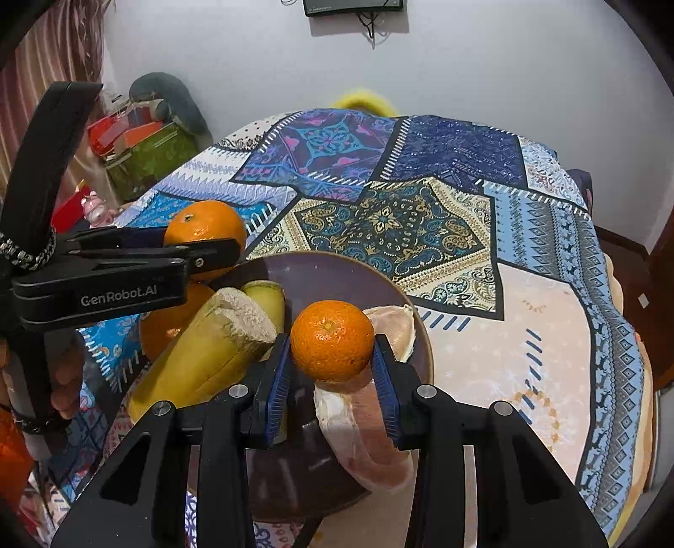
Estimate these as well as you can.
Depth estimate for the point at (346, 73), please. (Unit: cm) Estimated at 86.1 cm.
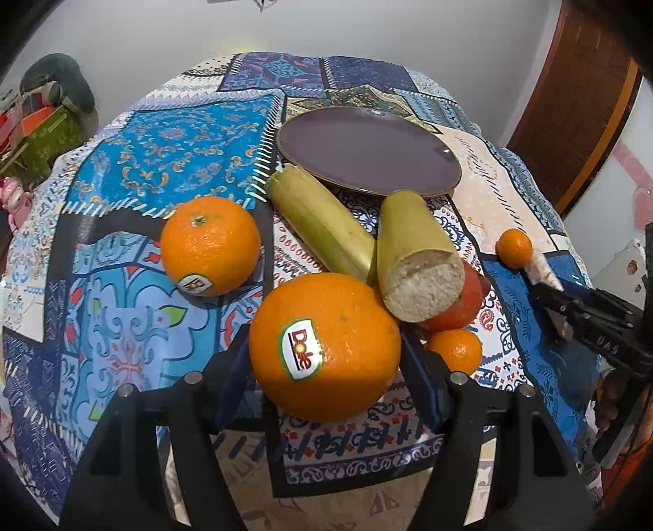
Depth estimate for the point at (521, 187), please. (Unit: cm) Estimated at 28.4 cm.
